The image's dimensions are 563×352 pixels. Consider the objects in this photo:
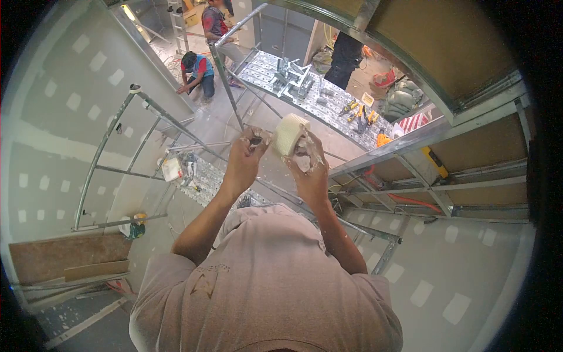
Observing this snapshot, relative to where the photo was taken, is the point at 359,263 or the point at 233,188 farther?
the point at 359,263

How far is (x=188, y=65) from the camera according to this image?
1722 mm

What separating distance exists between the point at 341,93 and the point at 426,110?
130.0 centimetres

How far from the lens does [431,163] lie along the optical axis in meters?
0.530

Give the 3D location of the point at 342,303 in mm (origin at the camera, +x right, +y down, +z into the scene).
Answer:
(117, 184, 210)

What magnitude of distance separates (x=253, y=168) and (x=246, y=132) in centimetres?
7.6

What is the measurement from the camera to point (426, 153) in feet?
1.681

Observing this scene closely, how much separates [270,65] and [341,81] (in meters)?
1.089

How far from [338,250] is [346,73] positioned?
2.065m

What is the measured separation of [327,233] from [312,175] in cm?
14.9

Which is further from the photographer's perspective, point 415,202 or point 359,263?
point 415,202

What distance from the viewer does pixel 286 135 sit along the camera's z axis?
1.215 feet

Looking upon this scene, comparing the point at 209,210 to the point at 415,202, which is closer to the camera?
the point at 209,210

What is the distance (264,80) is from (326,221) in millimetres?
1237

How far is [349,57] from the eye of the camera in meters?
1.395

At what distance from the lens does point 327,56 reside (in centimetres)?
207.7

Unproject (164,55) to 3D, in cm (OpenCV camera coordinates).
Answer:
(-182.7, -228.5, 227.2)

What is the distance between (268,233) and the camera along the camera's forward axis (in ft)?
1.290

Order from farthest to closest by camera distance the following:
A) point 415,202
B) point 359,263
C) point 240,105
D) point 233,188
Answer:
point 240,105 → point 415,202 → point 359,263 → point 233,188

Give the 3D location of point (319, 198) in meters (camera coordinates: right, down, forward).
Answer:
(0.114, 0.036, 0.370)

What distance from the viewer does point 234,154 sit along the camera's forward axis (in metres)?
0.347

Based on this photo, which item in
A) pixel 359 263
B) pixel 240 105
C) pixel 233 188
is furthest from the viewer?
pixel 240 105

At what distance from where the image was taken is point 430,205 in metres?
0.805
